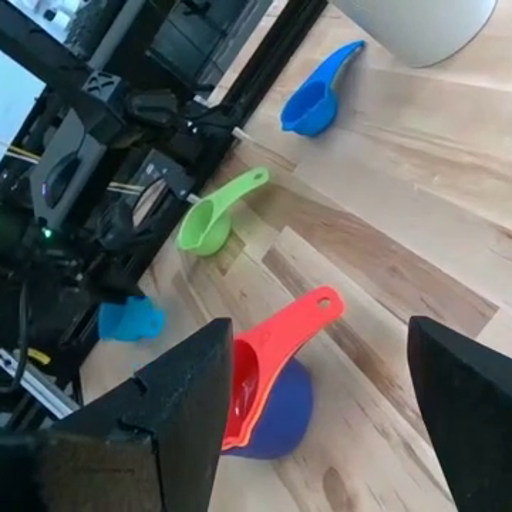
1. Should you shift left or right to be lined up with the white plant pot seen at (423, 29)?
right
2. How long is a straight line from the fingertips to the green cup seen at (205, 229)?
43.7 cm
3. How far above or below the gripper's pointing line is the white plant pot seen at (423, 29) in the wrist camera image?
up: 9.8 cm
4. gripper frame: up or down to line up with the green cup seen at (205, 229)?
down
